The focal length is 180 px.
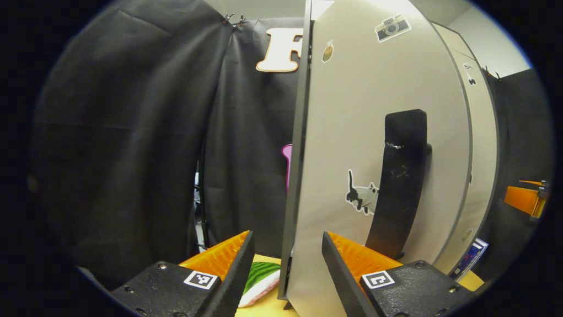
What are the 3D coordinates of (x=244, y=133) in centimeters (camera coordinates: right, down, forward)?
(-15.4, -11.6, 70.2)

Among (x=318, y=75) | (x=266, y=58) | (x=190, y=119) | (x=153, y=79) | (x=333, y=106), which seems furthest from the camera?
(x=266, y=58)

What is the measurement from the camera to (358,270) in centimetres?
7.6

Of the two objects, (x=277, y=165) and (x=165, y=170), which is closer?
(x=165, y=170)

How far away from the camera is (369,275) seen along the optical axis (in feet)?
0.204

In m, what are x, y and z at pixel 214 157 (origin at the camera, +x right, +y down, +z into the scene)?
(-0.274, -0.006, 0.681)

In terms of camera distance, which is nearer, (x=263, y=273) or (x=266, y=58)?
(x=263, y=273)

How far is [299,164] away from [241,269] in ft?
0.735

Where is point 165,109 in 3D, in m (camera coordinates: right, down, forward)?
(-0.367, -0.173, 0.445)

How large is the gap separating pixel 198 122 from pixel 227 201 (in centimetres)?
38.3

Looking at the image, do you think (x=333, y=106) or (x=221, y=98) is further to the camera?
(x=221, y=98)

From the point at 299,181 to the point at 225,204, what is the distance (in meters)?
0.524

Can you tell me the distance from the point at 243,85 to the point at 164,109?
1.222 ft

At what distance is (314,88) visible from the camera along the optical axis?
0.916 feet

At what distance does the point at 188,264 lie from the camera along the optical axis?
0.077 meters

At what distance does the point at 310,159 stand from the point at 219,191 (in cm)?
53.8

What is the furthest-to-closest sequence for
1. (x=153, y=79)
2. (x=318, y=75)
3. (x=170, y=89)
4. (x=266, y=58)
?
(x=266, y=58), (x=170, y=89), (x=153, y=79), (x=318, y=75)

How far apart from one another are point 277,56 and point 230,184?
65.0 centimetres

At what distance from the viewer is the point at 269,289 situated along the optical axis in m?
0.419

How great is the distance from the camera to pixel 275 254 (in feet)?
2.358

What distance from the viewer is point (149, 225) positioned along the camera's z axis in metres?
0.403

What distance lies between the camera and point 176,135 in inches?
19.98

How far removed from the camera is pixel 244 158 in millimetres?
707
